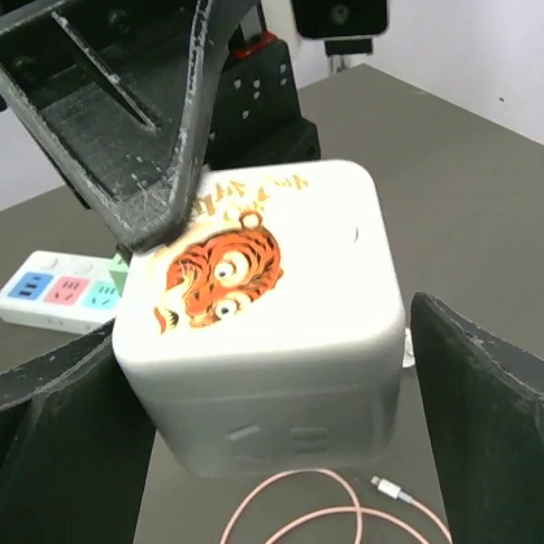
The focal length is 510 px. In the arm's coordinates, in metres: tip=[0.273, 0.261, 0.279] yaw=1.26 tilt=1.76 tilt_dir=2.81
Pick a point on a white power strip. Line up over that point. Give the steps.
White power strip: pixel (60, 291)
Spot straight below the gripper: (293, 305)
Gap right in the picture ≈ -0.253 m
Gap up in the picture ≈ 0.251 m
Picture right, in the arm's axes = (cos(yaw), sin(yaw)) = (cos(1.26), sin(1.26)) = (0.306, 0.952)
Picture up, in the arm's axes = (-sin(yaw), cos(yaw)) = (-0.952, 0.306)
Move = gap right × picture right + gap up × picture up = -0.253 × (0.306, 0.952) + 0.251 × (-0.952, 0.306) = (-0.316, -0.164) m
New position = tip + move = (0.273, 0.261) + (-0.316, -0.164) = (-0.043, 0.097) m
Distance to move = √((-0.316)² + (-0.164)²) = 0.356 m
Lined up to begin with (within 0.02 m)? 0.356 ≥ 0.02, so no
